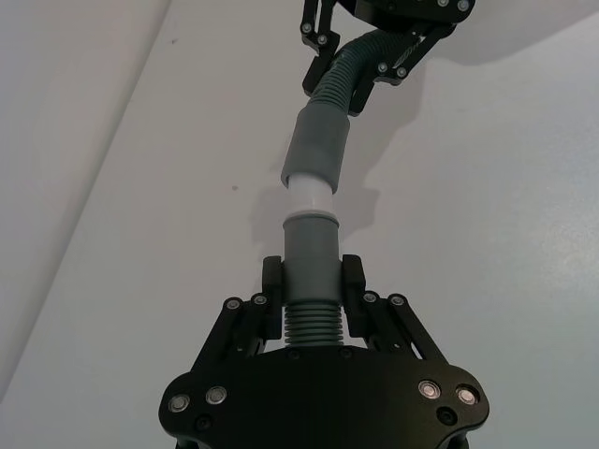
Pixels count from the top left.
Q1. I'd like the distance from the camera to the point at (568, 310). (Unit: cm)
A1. Approximately 22.9 centimeters.

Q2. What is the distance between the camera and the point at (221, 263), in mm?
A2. It's 291 millimeters away.

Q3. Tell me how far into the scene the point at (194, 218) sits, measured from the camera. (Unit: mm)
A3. The camera is 319 millimeters from the point at (194, 218).

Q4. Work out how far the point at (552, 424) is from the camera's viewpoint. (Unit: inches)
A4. The depth is 7.7 inches.

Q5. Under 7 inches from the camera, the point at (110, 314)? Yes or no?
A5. no

